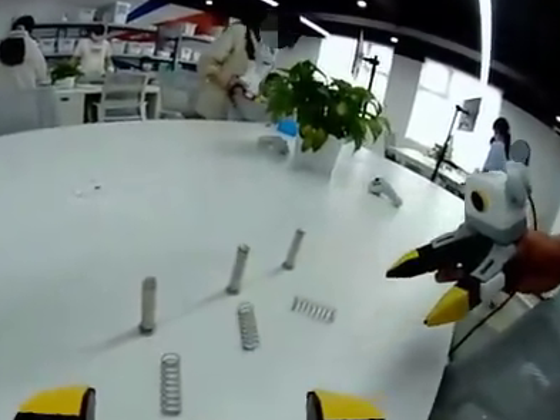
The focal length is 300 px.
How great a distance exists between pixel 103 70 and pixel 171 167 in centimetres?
397.4

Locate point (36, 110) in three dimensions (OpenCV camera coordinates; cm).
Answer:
(-89.7, -44.0, 84.2)

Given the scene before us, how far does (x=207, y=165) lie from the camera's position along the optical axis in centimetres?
70.8

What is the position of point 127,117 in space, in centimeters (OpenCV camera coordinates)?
(-148.1, -99.9, 268.9)

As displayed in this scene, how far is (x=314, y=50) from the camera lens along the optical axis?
5846mm

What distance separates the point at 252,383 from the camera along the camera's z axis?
0.220 m

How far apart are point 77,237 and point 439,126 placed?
5.828m

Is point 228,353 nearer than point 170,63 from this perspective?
Yes

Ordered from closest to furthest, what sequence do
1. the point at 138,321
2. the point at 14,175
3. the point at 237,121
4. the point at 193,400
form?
1. the point at 193,400
2. the point at 138,321
3. the point at 14,175
4. the point at 237,121

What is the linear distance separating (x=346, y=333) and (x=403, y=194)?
2.918 ft

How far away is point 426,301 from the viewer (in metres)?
0.432

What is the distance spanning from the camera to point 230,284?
316 millimetres

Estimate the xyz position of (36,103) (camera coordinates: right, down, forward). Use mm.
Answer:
(-896, -470, 838)

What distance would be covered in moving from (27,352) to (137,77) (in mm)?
3065

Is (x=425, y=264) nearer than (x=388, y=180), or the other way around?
(x=425, y=264)

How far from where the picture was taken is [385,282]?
0.441 m

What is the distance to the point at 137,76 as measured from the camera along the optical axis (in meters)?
2.573

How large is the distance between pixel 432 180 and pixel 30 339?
10.152ft

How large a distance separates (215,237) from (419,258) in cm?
27.3

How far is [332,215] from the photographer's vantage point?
2.063ft

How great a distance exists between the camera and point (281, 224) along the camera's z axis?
518mm

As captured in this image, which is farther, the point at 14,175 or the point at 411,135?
the point at 411,135

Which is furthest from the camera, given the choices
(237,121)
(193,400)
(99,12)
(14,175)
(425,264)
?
(99,12)
